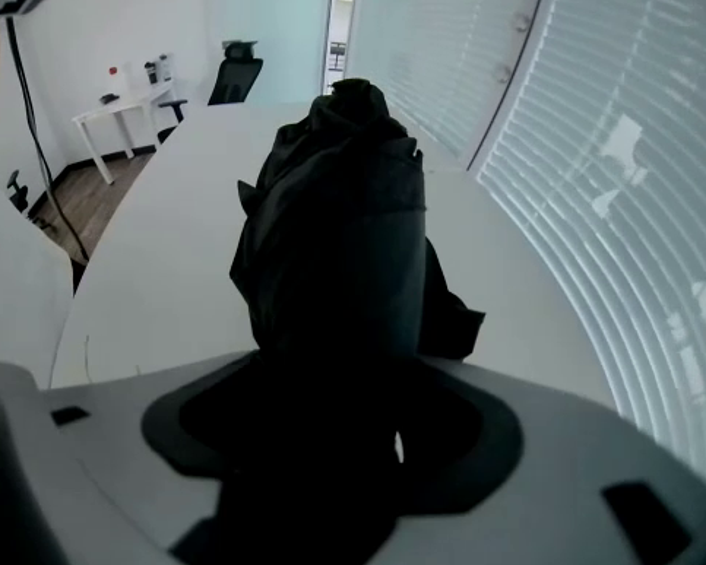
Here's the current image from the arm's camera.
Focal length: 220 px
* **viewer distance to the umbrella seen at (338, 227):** 71 mm.
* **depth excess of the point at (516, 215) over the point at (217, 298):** 155 mm.
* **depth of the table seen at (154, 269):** 177 mm.
